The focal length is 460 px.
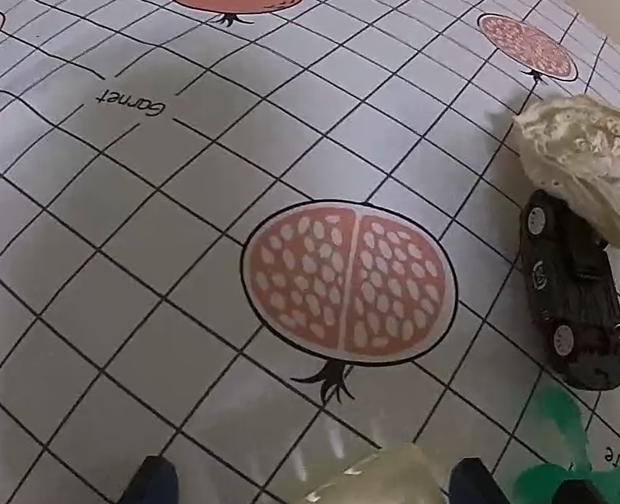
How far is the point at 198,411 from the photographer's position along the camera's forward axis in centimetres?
12.2

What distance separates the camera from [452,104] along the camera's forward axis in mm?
202

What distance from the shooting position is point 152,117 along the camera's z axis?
6.68 inches

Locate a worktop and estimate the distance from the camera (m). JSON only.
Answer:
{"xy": [71, 249], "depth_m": 0.139}

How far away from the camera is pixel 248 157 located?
166mm

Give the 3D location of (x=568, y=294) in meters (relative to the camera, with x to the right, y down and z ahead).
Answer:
(0.085, 0.010, 0.136)

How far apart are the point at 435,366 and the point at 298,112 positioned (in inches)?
4.34

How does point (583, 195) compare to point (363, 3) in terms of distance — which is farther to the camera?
point (363, 3)

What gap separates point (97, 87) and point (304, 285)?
0.124 meters

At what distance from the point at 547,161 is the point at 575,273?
4.4 cm

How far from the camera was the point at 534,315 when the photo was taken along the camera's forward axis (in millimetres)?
150

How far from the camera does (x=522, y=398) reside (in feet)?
0.462

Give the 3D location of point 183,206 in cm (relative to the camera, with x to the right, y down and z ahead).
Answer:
(-4.2, -1.6, 15.3)

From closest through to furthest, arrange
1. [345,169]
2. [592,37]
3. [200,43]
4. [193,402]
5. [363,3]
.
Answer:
[193,402]
[345,169]
[200,43]
[363,3]
[592,37]

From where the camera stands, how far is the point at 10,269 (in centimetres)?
13.2

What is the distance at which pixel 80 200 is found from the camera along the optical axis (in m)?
0.148

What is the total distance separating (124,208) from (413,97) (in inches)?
5.17

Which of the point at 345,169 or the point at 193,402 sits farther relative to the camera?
the point at 345,169
